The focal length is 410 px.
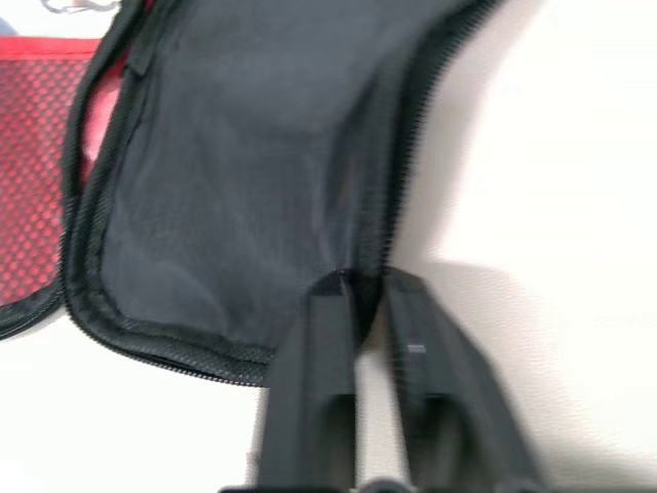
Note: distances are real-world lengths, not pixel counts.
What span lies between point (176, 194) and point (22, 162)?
79 mm

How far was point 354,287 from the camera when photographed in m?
0.093

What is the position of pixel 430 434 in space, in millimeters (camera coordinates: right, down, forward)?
(18, 32, 67)

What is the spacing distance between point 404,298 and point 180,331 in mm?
67

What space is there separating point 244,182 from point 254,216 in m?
0.013

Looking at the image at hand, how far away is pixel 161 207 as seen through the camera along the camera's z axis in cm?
13.2

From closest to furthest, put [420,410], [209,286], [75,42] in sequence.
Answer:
[420,410]
[209,286]
[75,42]

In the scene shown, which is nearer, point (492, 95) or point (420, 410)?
point (420, 410)

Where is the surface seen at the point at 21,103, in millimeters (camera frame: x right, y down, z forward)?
(-130, -62, 172)

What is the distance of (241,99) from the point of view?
13.1cm

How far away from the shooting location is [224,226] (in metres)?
0.121

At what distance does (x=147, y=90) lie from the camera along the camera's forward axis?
15.0cm

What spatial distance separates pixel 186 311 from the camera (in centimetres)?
11.6

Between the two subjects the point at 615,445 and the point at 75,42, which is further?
the point at 75,42

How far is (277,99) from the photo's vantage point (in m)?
0.125

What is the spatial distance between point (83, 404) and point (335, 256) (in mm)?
103

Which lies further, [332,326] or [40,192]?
[40,192]

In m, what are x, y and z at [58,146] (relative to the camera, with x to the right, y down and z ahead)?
(-0.100, -0.038, 0.152)

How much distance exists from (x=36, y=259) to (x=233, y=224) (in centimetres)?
8.2

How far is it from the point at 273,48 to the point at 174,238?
7.1 centimetres

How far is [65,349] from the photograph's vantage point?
0.480 ft

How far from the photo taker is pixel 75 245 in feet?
0.434

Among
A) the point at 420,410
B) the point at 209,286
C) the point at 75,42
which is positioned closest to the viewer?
the point at 420,410
